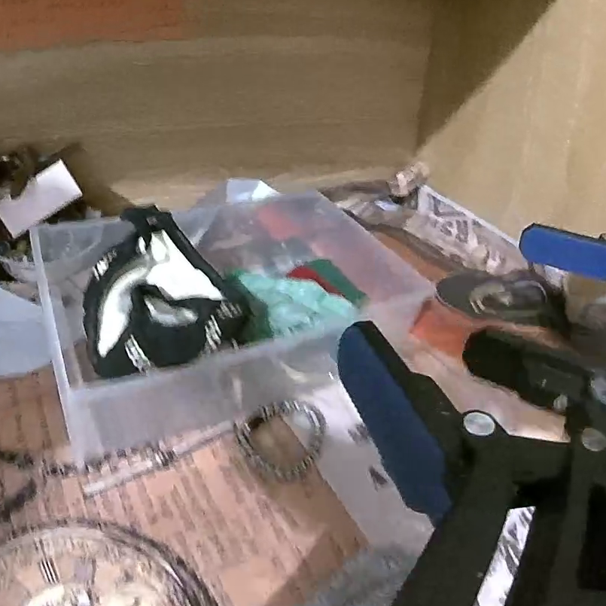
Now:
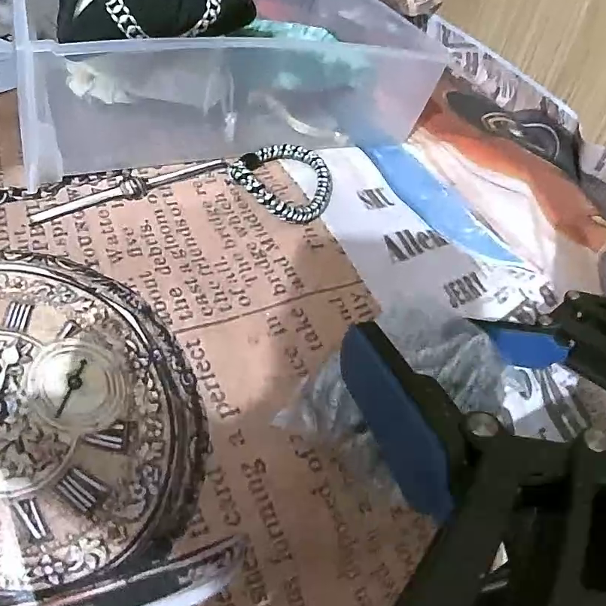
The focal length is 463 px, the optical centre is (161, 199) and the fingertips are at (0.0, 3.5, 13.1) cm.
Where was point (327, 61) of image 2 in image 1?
[318, 329]
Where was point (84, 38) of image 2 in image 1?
[110, 375]
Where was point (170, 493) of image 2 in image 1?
out of view
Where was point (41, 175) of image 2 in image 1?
[87, 457]
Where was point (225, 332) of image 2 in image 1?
[239, 571]
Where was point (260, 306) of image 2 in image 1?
[266, 550]
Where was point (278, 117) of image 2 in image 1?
[277, 369]
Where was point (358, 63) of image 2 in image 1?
[346, 324]
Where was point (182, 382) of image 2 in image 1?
out of view
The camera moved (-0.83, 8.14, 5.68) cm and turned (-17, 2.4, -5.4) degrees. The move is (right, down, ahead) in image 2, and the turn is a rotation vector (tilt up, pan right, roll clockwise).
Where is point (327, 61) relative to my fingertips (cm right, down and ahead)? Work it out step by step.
Same point in image 1: (318, 329)
Lens distortion: too large to triangulate
Depth by eye: about 21.0 cm
Right of the camera: about 8.2 cm
Down from the camera: about -6.8 cm
From the fingertips = (right, down, depth) - fingertips = (8.2, -6.8, 21.0) - (0.0, 3.5, 13.1) = (8.2, -10.3, 7.9) cm
Would the fingertips close on that exact spot? no
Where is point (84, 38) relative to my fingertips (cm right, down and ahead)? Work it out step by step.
Same point in image 1: (110, 375)
Lens distortion: too large to triangulate
Depth by eye: about 17.6 cm
Right of the camera: about -3.1 cm
Down from the camera: about -6.4 cm
From the fingertips = (right, down, depth) - fingertips = (-3.1, -6.4, 17.6) - (0.0, 3.5, 13.1) = (-3.1, -9.9, 4.5) cm
Would the fingertips close on that exact spot? no
